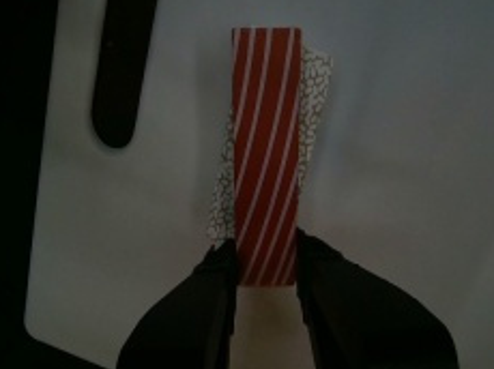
**Question:** Looking at the salmon, how wide is it? A rough figure will do.
**Answer:** 24 millimetres

**Question:** Guess how far the rice is from the lens. A rough figure will do.
**Answer:** 143 millimetres

